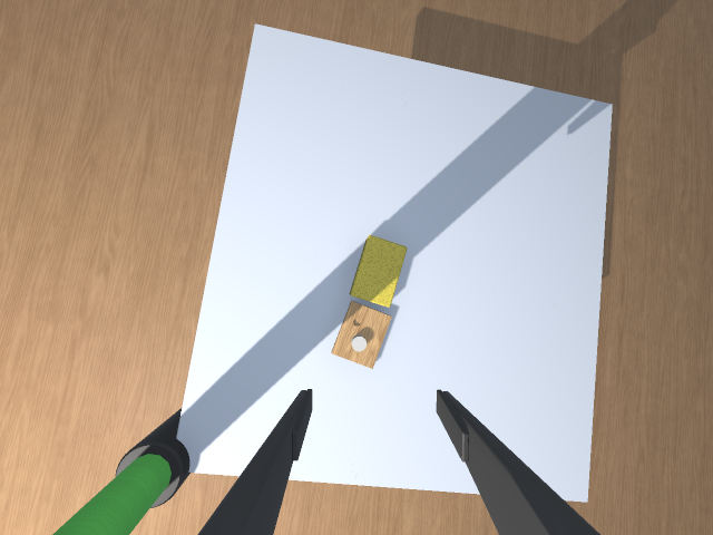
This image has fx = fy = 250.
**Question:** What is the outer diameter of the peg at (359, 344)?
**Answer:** 2.3 centimetres.

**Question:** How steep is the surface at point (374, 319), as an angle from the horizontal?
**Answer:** 0°.

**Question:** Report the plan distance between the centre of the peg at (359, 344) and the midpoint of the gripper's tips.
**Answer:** 3.7 centimetres.

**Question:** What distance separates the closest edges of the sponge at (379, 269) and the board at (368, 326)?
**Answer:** 0.7 centimetres.

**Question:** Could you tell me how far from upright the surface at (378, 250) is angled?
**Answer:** 90°.

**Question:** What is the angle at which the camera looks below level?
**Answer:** 83°.

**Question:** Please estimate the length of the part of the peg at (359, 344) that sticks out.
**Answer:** 1.3 centimetres.

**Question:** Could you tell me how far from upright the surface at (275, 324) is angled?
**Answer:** 90°.

